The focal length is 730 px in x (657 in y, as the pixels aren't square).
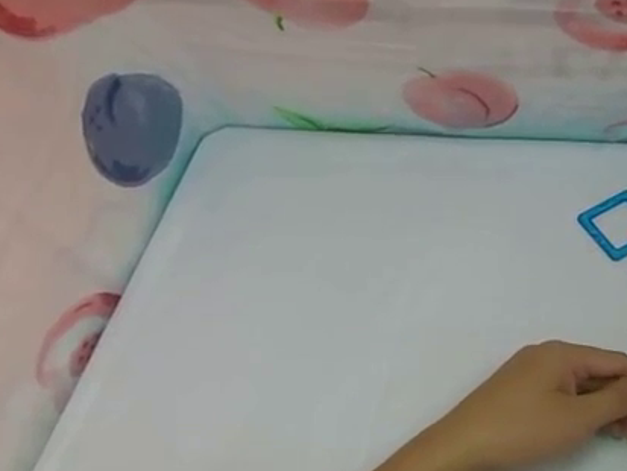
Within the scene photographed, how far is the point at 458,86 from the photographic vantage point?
56.1cm

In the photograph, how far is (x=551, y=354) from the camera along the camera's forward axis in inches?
17.60

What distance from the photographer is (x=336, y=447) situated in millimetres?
532

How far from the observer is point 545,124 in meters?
0.593

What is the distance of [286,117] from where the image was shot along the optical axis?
685 millimetres

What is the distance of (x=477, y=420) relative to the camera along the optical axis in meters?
0.427

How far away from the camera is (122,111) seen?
0.635 meters

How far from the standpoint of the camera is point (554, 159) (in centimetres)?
63.7

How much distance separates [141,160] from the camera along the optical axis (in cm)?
66.4
